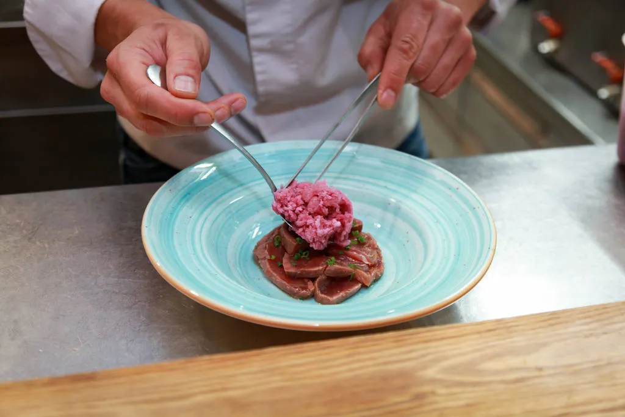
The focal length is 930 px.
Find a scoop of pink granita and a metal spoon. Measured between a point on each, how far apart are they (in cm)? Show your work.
Scoop of pink granita: at (315, 212), depth ≈ 73.1 cm
Metal spoon: at (162, 82), depth ≈ 74.4 cm
Difference across the image ≈ 16.1 cm
Depth difference = 74.4 − 73.1 = 1.3 cm
Straight-line distance = √(difference across the image² + depth difference²) = √(16.1² + 1.3²) = 16.2 cm
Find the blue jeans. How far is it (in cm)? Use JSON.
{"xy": [163, 172], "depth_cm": 96.2}
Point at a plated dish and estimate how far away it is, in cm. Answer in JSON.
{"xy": [379, 196], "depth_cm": 81.4}
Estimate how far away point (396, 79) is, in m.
0.799
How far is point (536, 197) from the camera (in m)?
0.846
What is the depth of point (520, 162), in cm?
90.3
